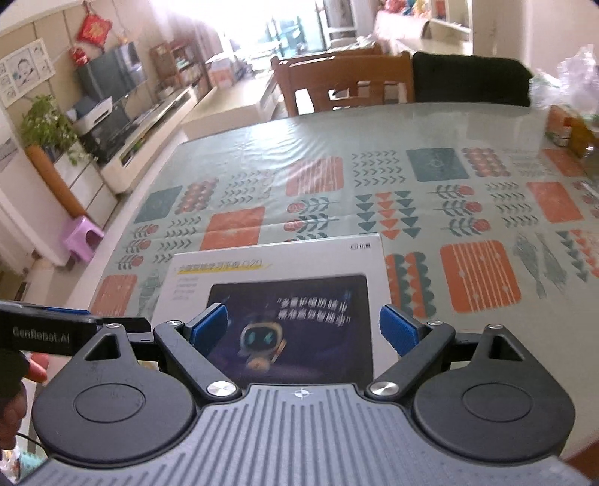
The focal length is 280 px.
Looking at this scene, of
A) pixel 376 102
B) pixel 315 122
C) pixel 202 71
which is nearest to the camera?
pixel 315 122

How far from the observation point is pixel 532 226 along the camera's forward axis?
32.0cm

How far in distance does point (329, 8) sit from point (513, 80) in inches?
142.11

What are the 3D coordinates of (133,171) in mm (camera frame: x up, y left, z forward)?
(658, 1631, 2231)

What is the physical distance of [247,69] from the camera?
262.1 cm

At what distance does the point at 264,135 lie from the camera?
644 millimetres

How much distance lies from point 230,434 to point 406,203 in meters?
0.411

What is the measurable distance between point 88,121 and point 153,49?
6.313 ft

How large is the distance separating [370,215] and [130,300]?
40.6cm

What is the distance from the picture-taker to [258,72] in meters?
2.655

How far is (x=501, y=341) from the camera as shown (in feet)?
0.231

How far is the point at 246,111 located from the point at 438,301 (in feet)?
6.955

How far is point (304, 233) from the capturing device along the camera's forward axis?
406 mm

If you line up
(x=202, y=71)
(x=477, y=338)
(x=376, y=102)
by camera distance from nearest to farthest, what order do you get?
(x=477, y=338) → (x=376, y=102) → (x=202, y=71)

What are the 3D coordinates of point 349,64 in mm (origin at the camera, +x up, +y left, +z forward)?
(529, -135, 703)

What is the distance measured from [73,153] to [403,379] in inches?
102.15

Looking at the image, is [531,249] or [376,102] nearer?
[531,249]

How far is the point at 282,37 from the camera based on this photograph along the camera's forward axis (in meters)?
3.493

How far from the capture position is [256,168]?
549mm

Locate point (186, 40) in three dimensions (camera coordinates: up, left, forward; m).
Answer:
(3.050, 1.792, 3.119)

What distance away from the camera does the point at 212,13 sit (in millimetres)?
2930

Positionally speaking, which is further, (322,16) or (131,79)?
(322,16)
